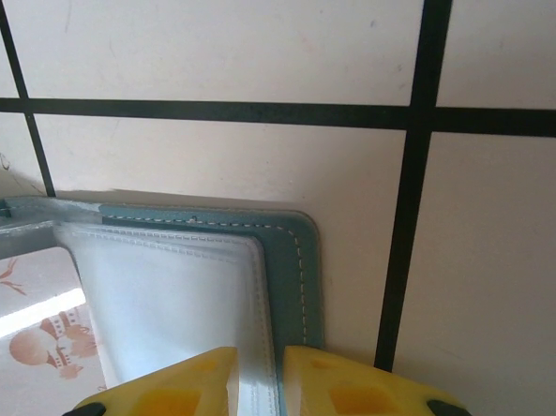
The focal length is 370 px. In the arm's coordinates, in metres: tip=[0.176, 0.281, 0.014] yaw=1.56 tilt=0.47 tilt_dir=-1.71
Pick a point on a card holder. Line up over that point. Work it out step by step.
Card holder: pixel (305, 272)
Where the gripper would land: (263, 365)
Gap right in the picture ~ 0.009 m
Gap up in the picture ~ 0.028 m
Picture right, in the arm's axes = (cos(yaw), sin(yaw)) = (cos(1.56), sin(1.56)) = (0.011, 1.000)
Picture up, in the arm's axes = (-sin(yaw), cos(yaw)) = (-1.000, 0.011)
Move = gap right * picture right + gap up * picture up = 0.009 * (0.011, 1.000) + 0.028 * (-1.000, 0.011) = (-0.028, 0.009) m
Goal = tip + move = (0.176, 0.281) + (-0.028, 0.009) = (0.148, 0.290) m
Distance to move = sqrt((-0.028)**2 + 0.009**2) = 0.029 m
Already lined up (within 0.02 m)? 0.029 >= 0.02, so no
